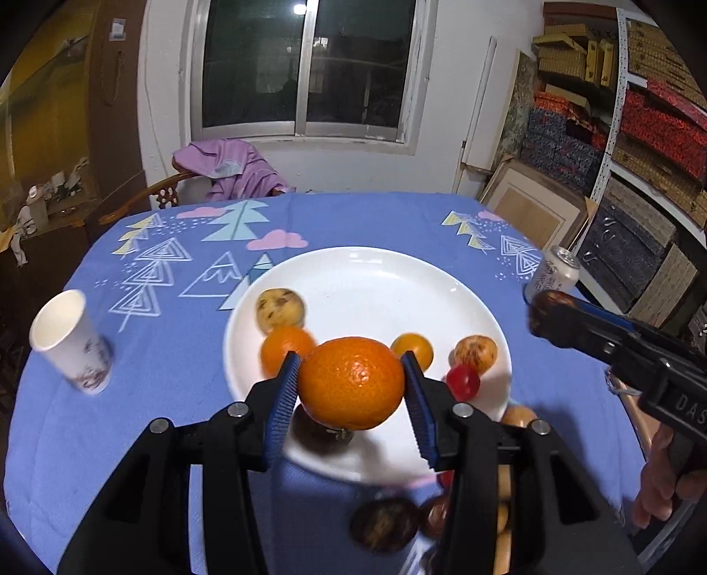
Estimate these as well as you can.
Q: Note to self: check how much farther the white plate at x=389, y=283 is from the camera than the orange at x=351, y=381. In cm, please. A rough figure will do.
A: Around 22 cm.
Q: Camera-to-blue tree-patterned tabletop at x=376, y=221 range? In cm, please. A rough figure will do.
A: Around 45 cm.
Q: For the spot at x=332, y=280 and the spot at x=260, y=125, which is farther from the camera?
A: The spot at x=260, y=125.
